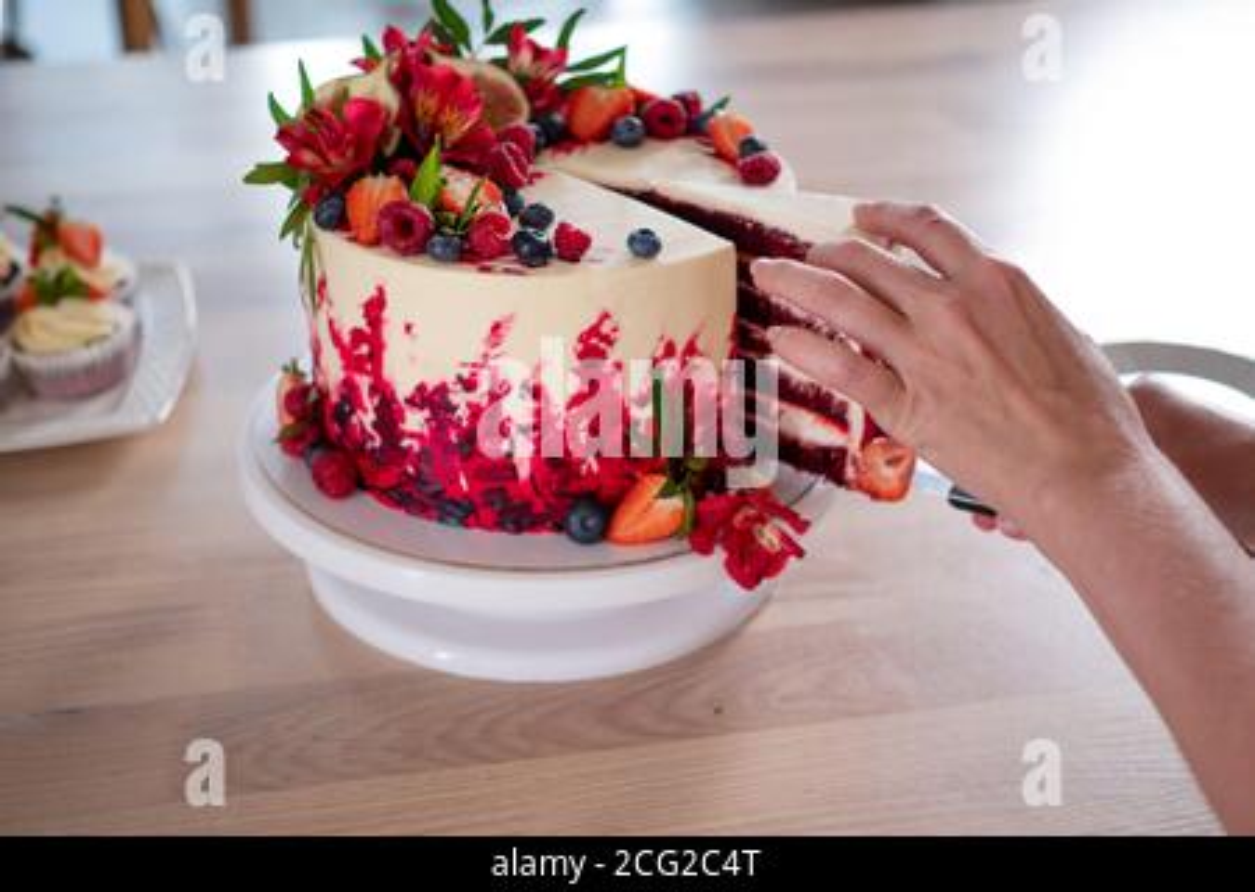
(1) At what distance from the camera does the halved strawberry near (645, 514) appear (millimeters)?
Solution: 1037mm.
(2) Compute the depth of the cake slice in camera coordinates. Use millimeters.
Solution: 1140mm.
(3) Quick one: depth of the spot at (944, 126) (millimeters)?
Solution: 1669mm.
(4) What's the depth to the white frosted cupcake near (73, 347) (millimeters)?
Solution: 1282mm.
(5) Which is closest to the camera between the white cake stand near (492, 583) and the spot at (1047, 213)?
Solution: The white cake stand near (492, 583).
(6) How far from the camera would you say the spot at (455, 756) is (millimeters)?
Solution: 1013mm.
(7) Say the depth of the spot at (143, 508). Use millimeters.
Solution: 1184mm.
